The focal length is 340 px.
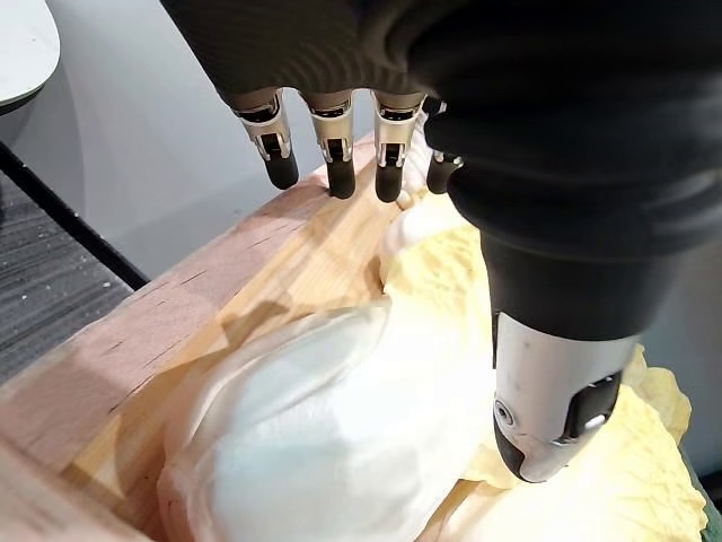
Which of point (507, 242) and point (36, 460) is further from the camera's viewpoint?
point (36, 460)

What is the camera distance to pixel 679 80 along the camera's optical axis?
44 mm

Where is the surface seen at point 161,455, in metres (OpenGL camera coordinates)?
(-0.081, -0.067, -0.133)

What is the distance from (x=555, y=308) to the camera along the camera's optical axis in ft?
0.26

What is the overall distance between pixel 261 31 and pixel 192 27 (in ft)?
0.05

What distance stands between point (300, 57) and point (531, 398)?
0.10 m

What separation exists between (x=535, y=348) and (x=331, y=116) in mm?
124

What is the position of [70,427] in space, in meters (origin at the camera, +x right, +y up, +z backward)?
(-0.106, -0.052, -0.121)

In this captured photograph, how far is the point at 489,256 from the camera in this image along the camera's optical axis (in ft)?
0.27

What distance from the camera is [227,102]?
0.338 feet

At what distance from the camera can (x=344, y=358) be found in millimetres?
145

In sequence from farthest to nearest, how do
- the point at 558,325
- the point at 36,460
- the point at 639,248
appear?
the point at 36,460 > the point at 558,325 > the point at 639,248

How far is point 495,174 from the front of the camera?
6.2 centimetres

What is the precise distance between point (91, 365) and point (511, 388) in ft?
0.50

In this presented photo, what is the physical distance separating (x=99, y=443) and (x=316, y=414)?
7.8 cm

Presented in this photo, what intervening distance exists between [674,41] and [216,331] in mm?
173

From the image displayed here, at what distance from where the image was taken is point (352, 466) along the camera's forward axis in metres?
0.13

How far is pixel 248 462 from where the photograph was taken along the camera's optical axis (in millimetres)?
114

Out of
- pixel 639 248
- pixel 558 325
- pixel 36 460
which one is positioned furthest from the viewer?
pixel 36 460

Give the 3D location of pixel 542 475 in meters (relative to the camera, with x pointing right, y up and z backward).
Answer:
(0.056, -0.064, -0.113)

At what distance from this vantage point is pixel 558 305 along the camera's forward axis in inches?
3.01

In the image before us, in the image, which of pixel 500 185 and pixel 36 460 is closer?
pixel 500 185

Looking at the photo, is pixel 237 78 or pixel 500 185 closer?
pixel 500 185
